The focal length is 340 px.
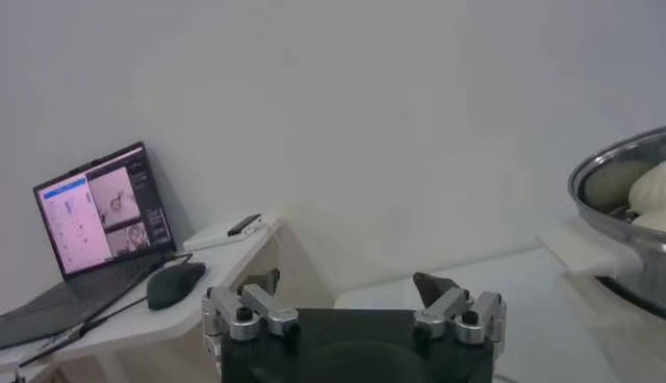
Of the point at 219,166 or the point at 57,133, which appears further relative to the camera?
the point at 57,133

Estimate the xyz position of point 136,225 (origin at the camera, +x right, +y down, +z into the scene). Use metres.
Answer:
(-0.440, 0.072, 0.756)

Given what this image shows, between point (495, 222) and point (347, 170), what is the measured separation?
11.62 inches

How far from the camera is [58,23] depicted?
70.7cm

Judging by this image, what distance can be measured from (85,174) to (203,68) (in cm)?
38.1

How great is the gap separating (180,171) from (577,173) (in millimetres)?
707

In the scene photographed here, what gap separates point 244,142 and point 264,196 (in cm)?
11.9

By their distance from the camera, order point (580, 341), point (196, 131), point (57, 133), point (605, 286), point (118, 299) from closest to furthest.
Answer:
point (605, 286) < point (580, 341) < point (118, 299) < point (196, 131) < point (57, 133)

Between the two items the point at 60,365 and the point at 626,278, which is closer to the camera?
the point at 626,278

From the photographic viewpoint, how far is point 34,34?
72.3 centimetres

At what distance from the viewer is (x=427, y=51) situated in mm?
582

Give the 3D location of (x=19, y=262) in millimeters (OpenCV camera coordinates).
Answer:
(-851, 188, 915)

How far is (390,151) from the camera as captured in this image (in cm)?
64.1

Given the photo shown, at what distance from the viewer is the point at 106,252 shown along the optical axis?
788mm

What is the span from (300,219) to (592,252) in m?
0.524

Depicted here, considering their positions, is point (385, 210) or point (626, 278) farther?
point (385, 210)

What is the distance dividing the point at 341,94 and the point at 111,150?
1.769 ft

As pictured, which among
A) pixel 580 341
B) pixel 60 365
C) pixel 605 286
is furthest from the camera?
pixel 60 365

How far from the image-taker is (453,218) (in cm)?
65.0

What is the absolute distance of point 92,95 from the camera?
29.04 inches

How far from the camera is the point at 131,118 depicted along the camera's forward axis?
0.733m

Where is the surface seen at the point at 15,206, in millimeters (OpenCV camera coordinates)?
(-814, 34, 863)

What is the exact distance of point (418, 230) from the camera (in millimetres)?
671
